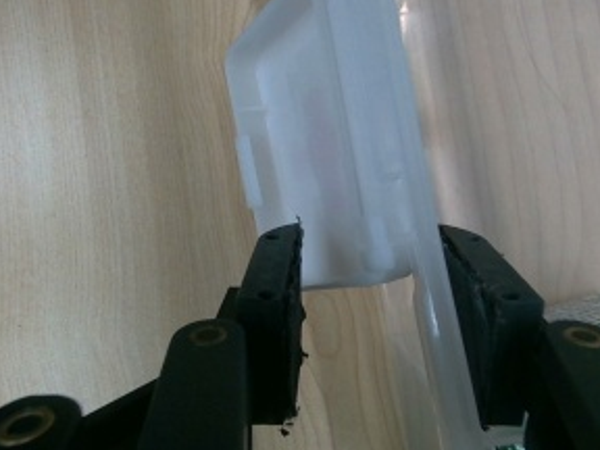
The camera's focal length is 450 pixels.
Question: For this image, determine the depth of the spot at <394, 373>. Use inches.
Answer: 6.6 inches

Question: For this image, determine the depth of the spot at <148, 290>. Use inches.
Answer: 6.8 inches

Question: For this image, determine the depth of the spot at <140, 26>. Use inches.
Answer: 7.1 inches

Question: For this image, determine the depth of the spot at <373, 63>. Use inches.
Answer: 3.0 inches

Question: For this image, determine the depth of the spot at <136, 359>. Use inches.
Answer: 6.8 inches

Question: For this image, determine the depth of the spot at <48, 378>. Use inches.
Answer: 6.8 inches

